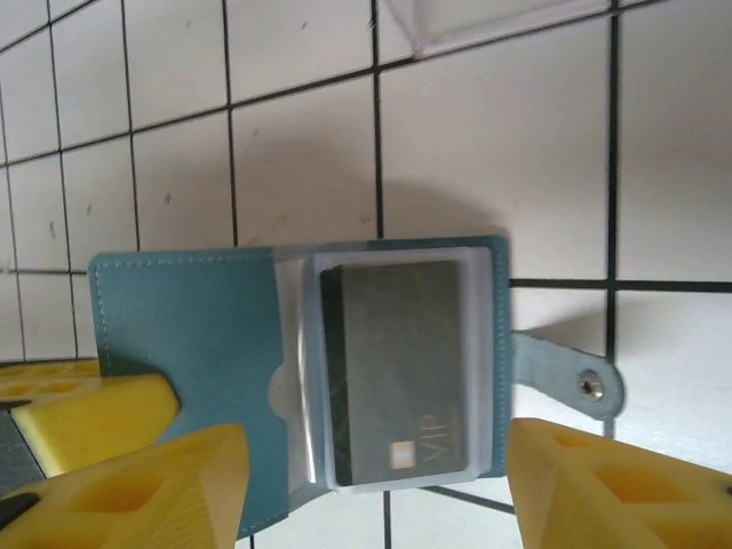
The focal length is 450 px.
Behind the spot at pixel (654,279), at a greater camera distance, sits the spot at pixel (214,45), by 105 mm.
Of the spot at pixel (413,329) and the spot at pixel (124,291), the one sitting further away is the spot at pixel (413,329).
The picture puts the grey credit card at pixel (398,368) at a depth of 177 mm.
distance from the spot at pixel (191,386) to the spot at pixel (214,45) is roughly 215 mm
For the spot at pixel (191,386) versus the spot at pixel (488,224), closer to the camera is the spot at pixel (191,386).
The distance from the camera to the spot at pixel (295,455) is 166 mm.
